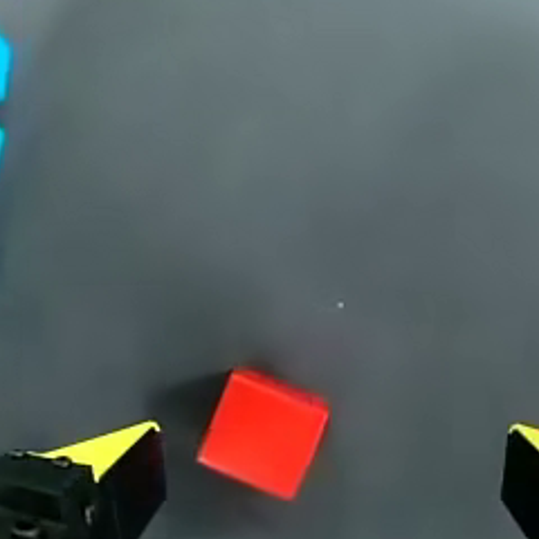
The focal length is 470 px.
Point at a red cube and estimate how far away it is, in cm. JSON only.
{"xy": [268, 427], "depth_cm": 13.1}
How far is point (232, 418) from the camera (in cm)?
13.0
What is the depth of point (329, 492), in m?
0.156
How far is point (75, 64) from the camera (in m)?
0.177
